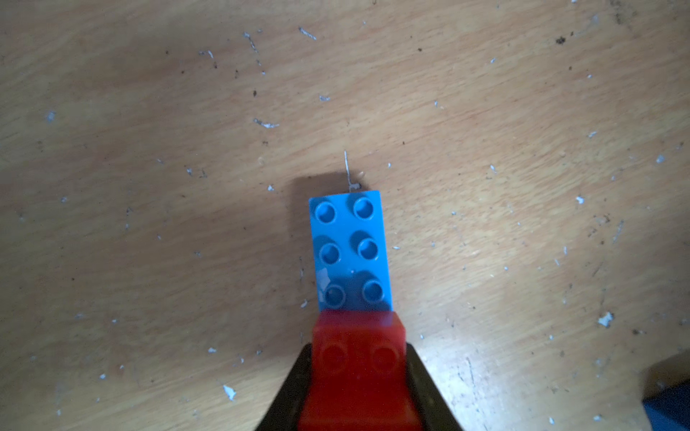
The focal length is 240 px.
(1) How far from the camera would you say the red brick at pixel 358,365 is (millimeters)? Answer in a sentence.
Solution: It's 76 millimetres away.
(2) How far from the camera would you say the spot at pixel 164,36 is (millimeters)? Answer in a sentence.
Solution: It's 123 millimetres away.
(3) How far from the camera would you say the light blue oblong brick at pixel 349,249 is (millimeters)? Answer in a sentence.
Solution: It's 94 millimetres away.
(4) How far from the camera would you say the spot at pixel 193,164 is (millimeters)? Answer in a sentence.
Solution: It's 121 millimetres away.
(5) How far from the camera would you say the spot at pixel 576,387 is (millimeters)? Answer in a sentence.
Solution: It's 120 millimetres away.
